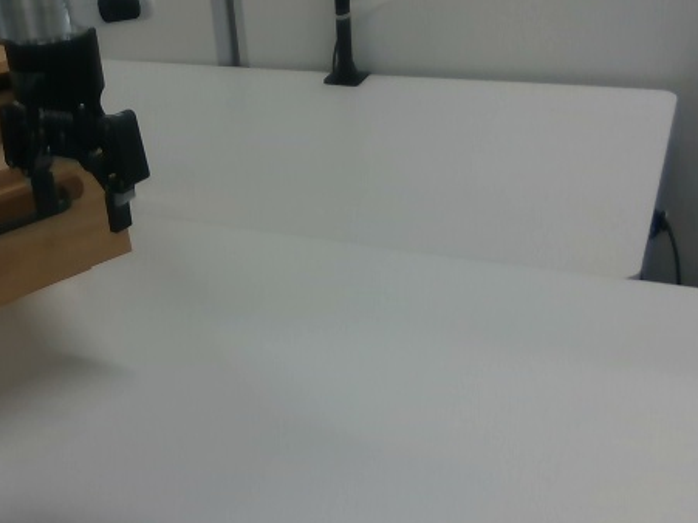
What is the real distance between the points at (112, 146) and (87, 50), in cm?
7.8
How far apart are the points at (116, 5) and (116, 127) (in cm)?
9.4
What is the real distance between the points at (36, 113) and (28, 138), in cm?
5.1
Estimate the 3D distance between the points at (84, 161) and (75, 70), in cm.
7.5
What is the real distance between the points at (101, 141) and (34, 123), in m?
0.063
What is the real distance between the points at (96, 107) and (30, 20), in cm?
8.9
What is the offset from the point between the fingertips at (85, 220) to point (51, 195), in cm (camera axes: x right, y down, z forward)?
-3.4, -2.4, 2.1
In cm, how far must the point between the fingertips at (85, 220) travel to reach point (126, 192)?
6.5
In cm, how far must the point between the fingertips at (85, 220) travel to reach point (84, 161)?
7.4
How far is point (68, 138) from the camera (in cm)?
76.9
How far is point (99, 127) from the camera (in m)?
0.763
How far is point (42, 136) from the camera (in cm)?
78.9
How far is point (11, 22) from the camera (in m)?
0.719
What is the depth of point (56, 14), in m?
0.715
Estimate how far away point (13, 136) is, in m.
0.826
